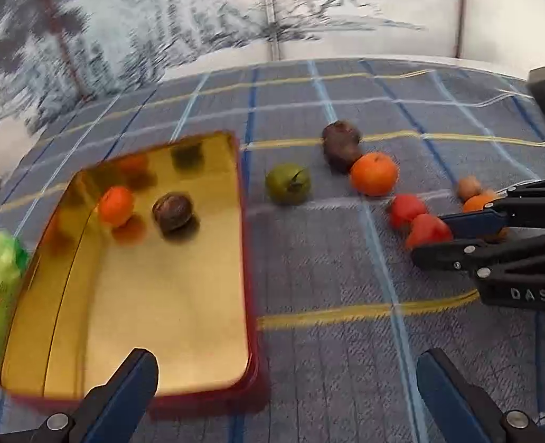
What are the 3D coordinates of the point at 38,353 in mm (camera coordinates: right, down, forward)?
(-181, 93, 186)

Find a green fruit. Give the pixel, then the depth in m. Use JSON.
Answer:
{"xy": [288, 184], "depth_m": 0.262}

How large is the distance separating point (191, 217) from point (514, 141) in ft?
1.332

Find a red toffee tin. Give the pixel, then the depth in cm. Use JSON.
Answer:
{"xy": [163, 323], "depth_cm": 21.4}

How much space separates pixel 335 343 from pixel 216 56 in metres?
0.726

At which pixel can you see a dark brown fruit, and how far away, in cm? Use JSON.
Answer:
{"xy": [172, 213], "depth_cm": 26.8}

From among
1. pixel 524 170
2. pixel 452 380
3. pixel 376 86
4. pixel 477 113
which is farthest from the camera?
pixel 376 86

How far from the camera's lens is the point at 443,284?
0.676 ft

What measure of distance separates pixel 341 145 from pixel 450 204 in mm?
114

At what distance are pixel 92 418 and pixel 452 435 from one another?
0.098 metres

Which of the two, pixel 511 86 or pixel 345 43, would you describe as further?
pixel 345 43

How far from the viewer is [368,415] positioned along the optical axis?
15.2 centimetres

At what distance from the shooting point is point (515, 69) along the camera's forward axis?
583 millimetres

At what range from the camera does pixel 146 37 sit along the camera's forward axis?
63.7 centimetres

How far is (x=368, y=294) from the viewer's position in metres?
0.210

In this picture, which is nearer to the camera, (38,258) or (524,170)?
(38,258)

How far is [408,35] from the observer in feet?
2.242

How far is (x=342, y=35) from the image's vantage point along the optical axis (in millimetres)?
695

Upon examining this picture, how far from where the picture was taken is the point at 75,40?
23.02 inches

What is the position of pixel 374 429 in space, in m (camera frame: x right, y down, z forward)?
(0.056, 0.112, 0.146)
